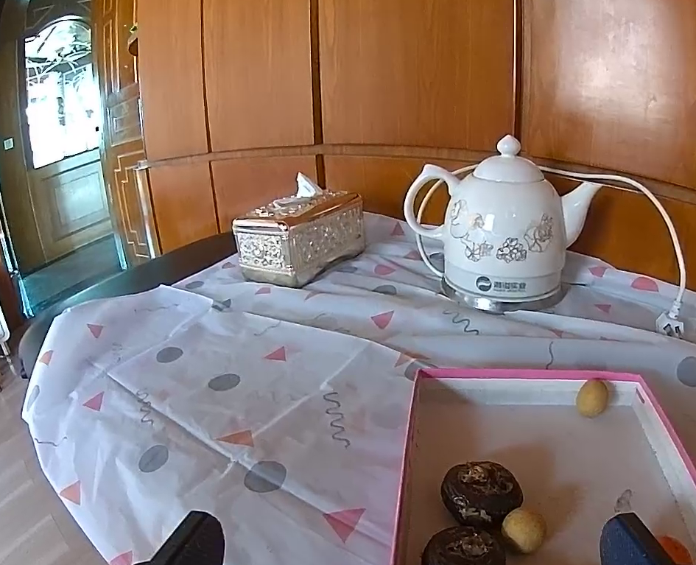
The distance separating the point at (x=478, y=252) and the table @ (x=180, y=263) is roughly 536 mm.
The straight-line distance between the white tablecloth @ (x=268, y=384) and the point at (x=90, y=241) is 4156 mm.
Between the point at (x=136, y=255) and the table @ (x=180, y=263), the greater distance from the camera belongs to the point at (x=136, y=255).
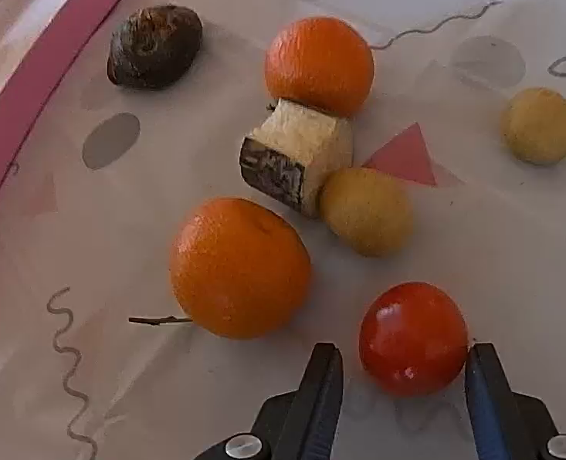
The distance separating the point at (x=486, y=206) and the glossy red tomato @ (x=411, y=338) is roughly 57 mm.
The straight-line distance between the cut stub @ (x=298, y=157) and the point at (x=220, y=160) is 52 mm.
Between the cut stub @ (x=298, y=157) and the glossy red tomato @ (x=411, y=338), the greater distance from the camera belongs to the cut stub.
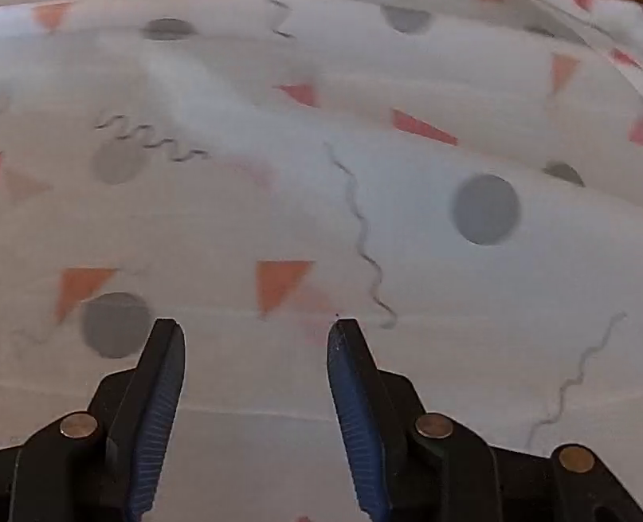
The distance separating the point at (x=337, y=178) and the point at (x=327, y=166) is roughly 7 mm.
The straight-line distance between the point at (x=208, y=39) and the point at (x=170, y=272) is 132 mm.
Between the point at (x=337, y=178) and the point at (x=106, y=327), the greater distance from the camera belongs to the point at (x=337, y=178).
